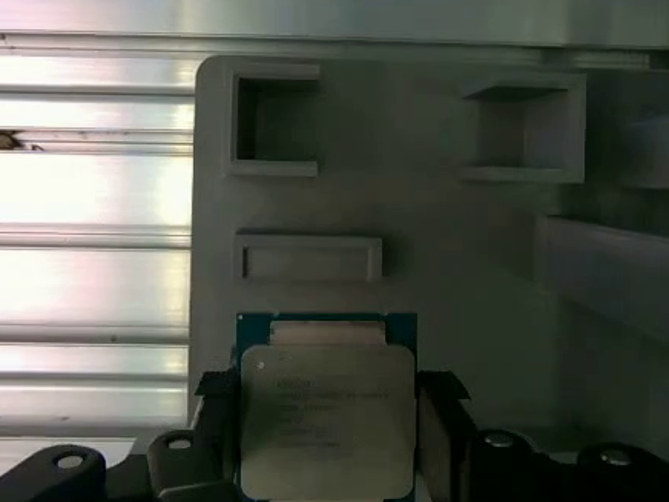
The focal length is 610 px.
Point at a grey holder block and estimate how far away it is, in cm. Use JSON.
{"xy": [528, 114], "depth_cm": 24.3}
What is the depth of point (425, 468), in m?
0.13
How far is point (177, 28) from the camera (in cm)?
25.1
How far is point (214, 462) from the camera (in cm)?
10.6
